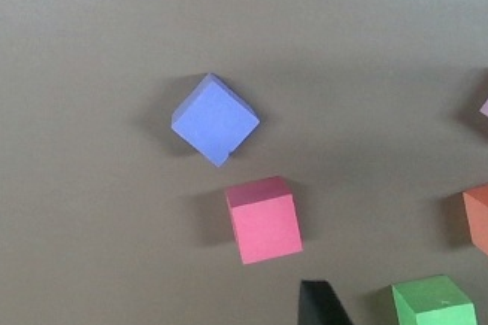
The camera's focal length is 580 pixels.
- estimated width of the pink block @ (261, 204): 6 cm
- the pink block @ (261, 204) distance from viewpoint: 55 cm
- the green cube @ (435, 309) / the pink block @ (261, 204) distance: 21 cm
